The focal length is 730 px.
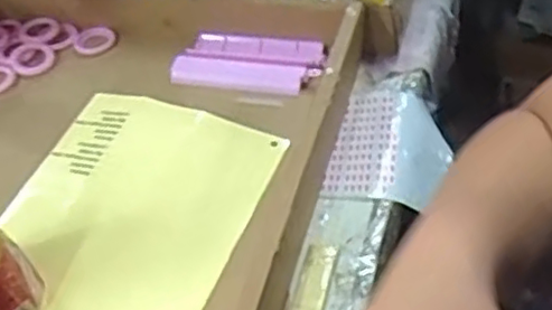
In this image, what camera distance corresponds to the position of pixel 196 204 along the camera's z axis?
0.534 metres

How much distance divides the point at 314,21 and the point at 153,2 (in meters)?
0.143

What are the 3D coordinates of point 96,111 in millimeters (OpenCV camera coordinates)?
(-141, -34, 570)

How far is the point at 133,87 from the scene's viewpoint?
0.593 metres

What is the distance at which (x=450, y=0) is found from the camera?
67.6 centimetres

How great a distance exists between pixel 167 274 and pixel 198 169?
0.083 metres

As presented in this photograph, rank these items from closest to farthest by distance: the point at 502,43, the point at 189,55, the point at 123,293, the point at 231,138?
the point at 123,293, the point at 231,138, the point at 189,55, the point at 502,43

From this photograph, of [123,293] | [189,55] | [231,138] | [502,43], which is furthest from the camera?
[502,43]

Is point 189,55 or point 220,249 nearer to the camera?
point 220,249

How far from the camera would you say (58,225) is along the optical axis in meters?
0.501

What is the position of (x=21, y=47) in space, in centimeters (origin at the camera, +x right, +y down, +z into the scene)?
(-22.7, -9.6, 64.9)

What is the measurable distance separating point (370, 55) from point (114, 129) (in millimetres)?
220

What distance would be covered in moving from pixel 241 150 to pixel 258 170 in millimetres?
21

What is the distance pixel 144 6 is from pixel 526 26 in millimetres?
585

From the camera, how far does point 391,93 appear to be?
58.0 cm

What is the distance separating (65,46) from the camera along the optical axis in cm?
65.6

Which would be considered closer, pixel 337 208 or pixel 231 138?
pixel 337 208

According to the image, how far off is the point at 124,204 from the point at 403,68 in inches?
9.90

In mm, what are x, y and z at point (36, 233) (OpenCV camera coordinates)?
(-163, 53, 493)

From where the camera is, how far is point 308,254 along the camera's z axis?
0.477 metres

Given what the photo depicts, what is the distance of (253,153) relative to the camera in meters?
0.548

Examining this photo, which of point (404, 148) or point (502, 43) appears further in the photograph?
point (502, 43)

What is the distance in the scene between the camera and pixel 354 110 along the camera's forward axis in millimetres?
570
